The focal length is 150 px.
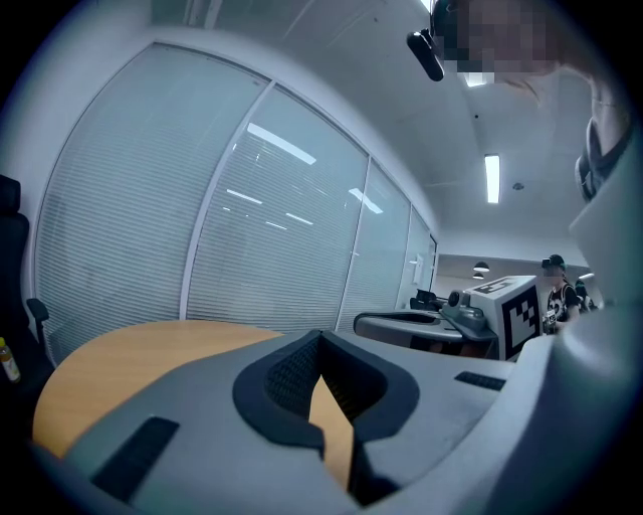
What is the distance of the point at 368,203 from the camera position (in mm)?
1336

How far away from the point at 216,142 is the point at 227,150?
0.081 m

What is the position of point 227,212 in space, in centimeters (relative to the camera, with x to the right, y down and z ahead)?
(-48.9, -23.5, 69.9)

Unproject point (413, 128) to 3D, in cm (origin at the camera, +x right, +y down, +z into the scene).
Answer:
(137.4, -194.7, 165.6)

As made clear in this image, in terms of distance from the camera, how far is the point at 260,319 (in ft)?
2.772

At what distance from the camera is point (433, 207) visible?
2.616 m

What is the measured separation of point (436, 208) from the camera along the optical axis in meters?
2.755

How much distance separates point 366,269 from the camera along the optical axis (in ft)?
4.525

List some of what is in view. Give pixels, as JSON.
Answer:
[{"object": "tabletop", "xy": [142, 353]}]

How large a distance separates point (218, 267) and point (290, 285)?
17.32 inches

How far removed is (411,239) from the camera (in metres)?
1.975

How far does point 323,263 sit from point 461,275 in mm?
4038

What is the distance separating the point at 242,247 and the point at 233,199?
26.3cm

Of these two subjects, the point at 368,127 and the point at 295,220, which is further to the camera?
the point at 368,127

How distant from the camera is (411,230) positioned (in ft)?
6.443

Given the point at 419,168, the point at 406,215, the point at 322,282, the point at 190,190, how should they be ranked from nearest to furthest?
the point at 190,190 → the point at 322,282 → the point at 406,215 → the point at 419,168

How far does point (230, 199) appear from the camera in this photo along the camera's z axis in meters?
0.700

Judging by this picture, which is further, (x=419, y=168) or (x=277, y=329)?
(x=419, y=168)
